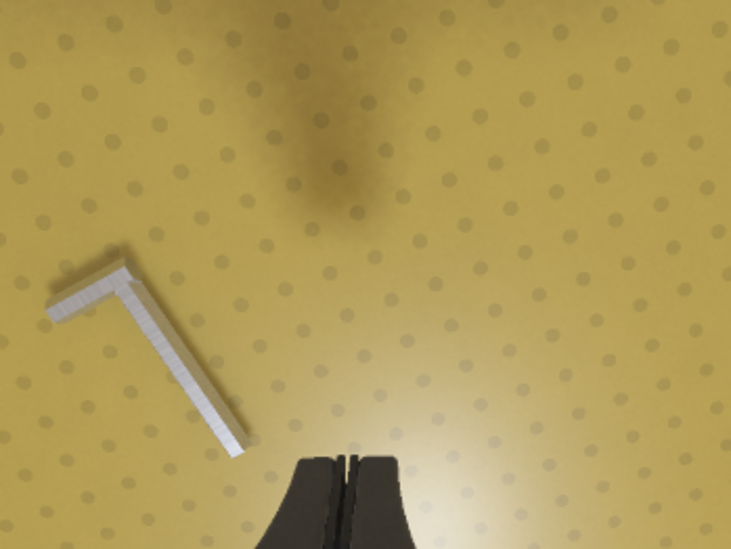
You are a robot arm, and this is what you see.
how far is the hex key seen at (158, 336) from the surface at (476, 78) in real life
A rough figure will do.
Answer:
9 cm.
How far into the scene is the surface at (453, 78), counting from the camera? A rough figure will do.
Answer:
17 cm.
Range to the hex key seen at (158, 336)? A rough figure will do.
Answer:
19 cm.
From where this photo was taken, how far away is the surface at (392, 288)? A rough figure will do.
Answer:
19 cm.
